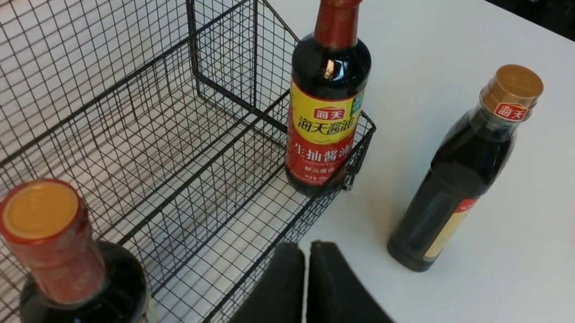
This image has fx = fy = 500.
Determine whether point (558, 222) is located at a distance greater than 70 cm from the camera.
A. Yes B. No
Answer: B. No
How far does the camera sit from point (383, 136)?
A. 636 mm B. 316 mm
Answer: A. 636 mm
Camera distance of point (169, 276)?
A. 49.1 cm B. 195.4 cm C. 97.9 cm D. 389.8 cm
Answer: A. 49.1 cm
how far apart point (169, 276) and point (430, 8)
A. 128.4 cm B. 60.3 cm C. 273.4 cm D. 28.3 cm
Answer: B. 60.3 cm
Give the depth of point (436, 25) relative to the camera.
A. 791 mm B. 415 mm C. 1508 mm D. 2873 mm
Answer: A. 791 mm
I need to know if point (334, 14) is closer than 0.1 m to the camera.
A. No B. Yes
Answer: A. No
